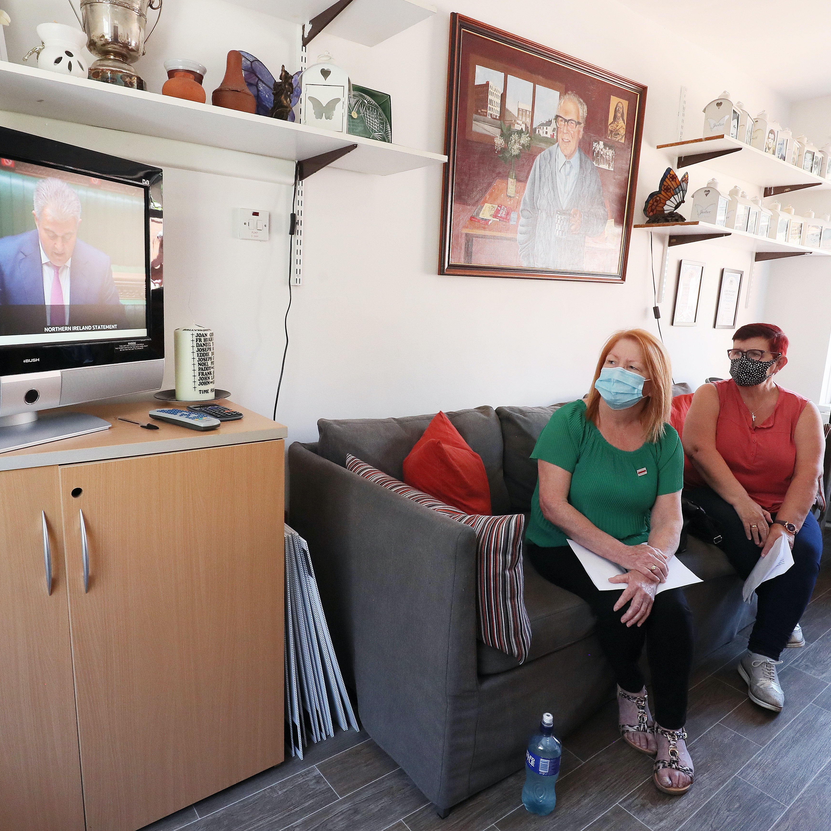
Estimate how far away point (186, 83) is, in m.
1.431
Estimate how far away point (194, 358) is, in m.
1.623
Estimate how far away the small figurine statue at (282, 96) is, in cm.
166.5
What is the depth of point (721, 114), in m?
2.926
